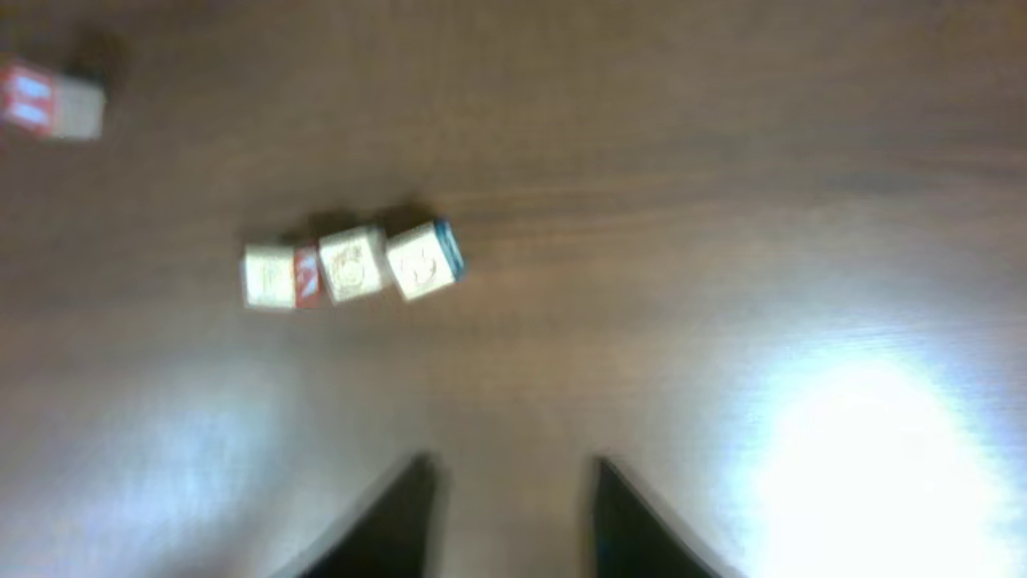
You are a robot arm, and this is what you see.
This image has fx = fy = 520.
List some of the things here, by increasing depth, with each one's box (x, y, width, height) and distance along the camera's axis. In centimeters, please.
- small white block: [387, 220, 77, 80], 28.9 cm
- small white block: [319, 226, 71, 77], 29.5 cm
- red and white block: [0, 63, 106, 77], 29.8 cm
- small white block: [51, 75, 55, 65], 30.7 cm
- red and white block: [242, 246, 81, 64], 31.1 cm
- small white block: [242, 246, 55, 62], 31.1 cm

